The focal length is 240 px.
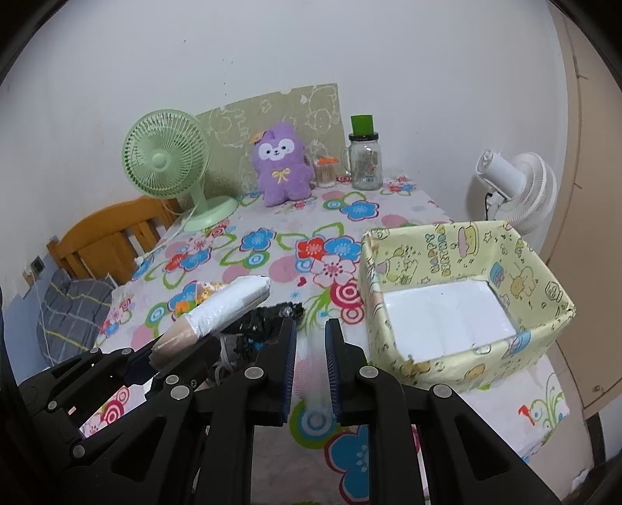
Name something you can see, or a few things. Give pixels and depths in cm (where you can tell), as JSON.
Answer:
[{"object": "white fan", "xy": [517, 190]}, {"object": "yellow cartoon box", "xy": [447, 253], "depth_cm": 25.1}, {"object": "thin clear plastic strip", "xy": [314, 372]}]

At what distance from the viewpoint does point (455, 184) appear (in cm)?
69.1

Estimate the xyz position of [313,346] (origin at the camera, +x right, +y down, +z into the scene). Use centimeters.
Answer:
(0.5, 9.3, 26.8)

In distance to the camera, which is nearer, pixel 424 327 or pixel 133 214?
pixel 424 327

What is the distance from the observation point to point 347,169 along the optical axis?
670 millimetres

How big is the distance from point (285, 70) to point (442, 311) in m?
0.662

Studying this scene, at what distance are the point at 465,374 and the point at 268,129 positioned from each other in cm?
69.0

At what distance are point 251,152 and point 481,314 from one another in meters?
0.673

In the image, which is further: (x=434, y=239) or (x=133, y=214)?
(x=133, y=214)

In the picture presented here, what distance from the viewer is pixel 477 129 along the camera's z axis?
1.814ft

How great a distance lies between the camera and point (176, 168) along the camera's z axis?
0.431m

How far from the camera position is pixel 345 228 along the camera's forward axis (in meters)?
0.448

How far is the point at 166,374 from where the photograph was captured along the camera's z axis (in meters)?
0.092

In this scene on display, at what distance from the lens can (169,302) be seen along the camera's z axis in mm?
371

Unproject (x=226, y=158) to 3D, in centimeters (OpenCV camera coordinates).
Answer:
(-24.8, -32.2, 63.7)

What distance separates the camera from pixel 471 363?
0.406 ft

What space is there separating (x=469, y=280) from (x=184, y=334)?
331mm

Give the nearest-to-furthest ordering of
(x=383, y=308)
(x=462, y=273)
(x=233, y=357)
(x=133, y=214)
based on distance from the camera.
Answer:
(x=383, y=308), (x=233, y=357), (x=462, y=273), (x=133, y=214)
